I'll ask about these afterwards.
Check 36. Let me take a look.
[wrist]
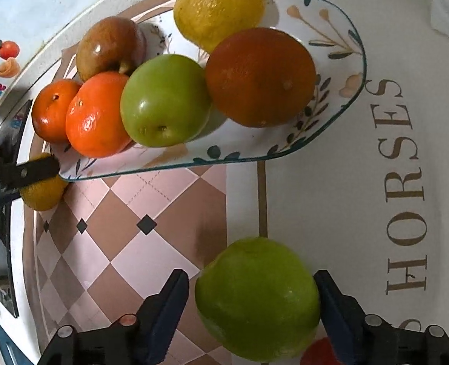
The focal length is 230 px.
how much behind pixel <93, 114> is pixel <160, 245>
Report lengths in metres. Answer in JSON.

{"result_m": 0.024}

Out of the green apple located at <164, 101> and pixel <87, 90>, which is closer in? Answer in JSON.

{"result": "green apple located at <164, 101>"}

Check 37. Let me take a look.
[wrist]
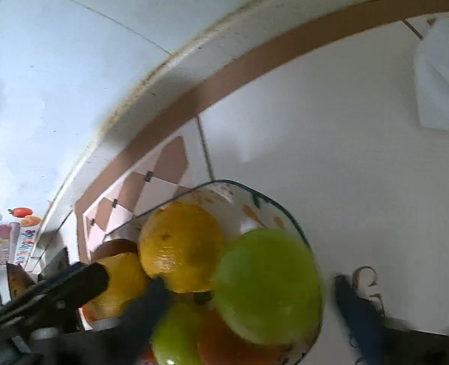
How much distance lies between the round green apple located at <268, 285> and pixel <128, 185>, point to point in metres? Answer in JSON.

{"result_m": 0.241}

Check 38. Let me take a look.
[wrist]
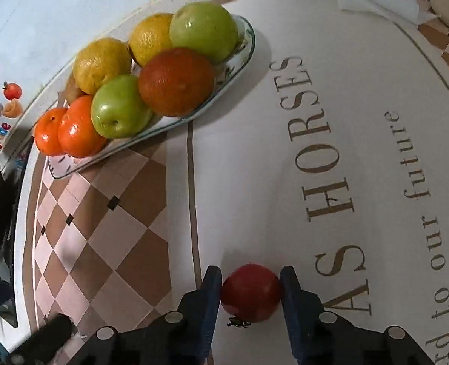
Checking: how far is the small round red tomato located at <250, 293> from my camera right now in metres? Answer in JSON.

{"result_m": 0.102}

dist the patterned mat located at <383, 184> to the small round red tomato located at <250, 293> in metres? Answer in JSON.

{"result_m": 0.100}

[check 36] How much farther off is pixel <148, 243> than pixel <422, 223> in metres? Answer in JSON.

{"result_m": 0.057}

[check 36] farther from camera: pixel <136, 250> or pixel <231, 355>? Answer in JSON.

{"result": "pixel <136, 250>"}

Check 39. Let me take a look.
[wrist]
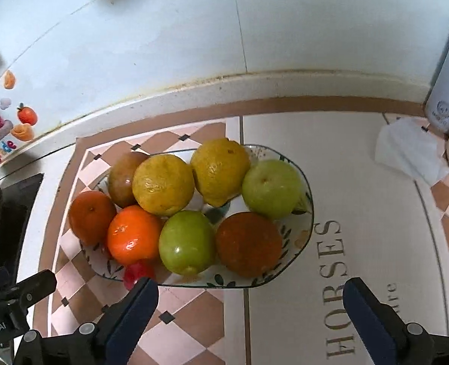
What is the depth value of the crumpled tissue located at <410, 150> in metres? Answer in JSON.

{"result_m": 0.240}

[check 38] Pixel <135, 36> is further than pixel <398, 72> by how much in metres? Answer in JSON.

{"result_m": 0.043}

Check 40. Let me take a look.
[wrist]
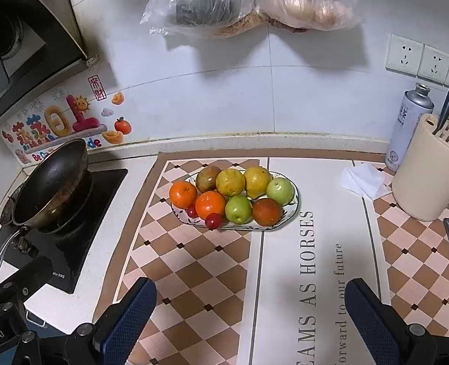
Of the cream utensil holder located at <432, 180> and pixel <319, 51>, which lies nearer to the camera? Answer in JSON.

{"result": "cream utensil holder located at <432, 180>"}

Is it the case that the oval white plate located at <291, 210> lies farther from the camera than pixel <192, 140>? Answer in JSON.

{"result": false}

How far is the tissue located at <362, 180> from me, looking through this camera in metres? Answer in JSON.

{"result_m": 0.474}

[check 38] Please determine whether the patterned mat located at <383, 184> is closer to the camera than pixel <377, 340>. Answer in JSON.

{"result": false}

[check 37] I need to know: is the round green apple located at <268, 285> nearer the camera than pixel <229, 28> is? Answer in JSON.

{"result": true}

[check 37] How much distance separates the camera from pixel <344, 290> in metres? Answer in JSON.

{"result_m": 0.082}

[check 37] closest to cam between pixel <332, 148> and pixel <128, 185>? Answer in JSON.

{"result": "pixel <332, 148>"}

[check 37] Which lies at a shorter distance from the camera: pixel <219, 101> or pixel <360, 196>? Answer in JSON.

{"result": "pixel <360, 196>"}

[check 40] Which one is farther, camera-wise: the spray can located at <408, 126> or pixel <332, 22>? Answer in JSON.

{"result": "spray can located at <408, 126>"}

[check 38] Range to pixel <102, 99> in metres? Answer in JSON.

{"result_m": 0.159}

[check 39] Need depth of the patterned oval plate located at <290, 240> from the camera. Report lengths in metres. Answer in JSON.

{"result_m": 0.206}

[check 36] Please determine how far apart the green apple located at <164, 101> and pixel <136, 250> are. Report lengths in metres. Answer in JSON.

{"result_m": 0.109}

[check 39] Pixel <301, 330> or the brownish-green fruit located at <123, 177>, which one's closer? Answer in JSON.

{"result": "pixel <301, 330>"}

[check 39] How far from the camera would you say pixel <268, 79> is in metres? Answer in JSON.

{"result_m": 0.321}

